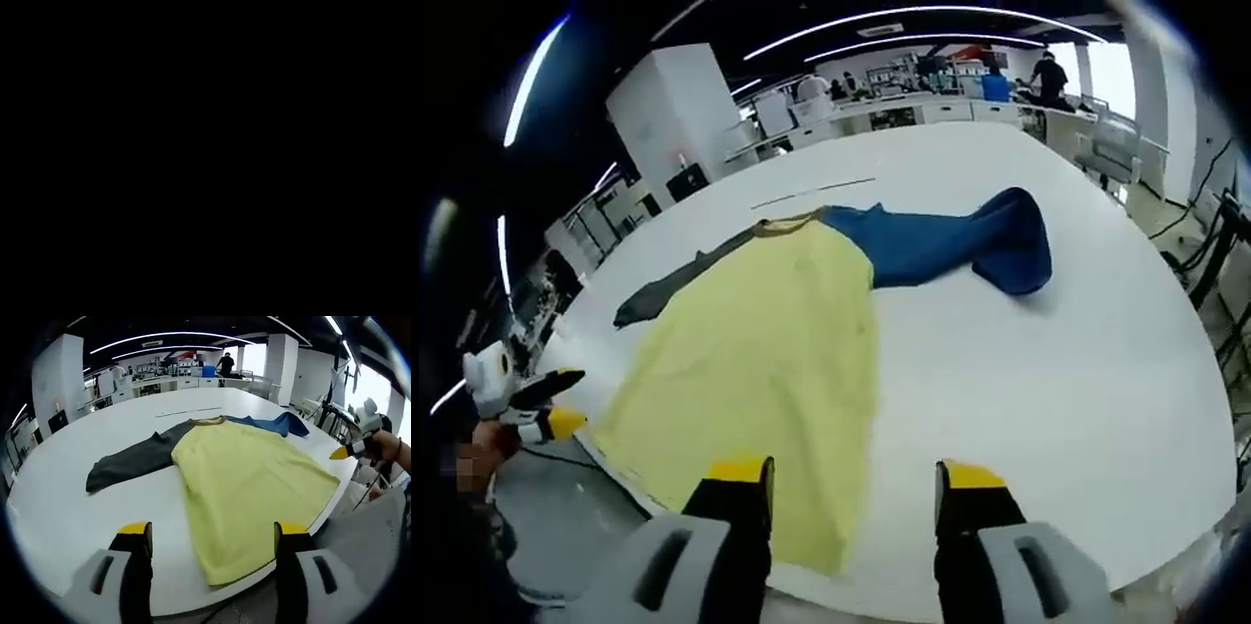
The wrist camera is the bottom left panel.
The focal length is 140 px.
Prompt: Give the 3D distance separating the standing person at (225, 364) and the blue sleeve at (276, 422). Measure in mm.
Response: 4524

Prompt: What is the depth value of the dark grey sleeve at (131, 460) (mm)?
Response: 272

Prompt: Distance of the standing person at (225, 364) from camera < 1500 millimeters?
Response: Nope.

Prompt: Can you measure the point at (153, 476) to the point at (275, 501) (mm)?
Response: 228

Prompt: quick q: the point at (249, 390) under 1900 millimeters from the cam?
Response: Nope.

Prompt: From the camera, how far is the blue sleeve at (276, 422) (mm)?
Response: 478

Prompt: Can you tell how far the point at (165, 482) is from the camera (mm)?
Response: 238

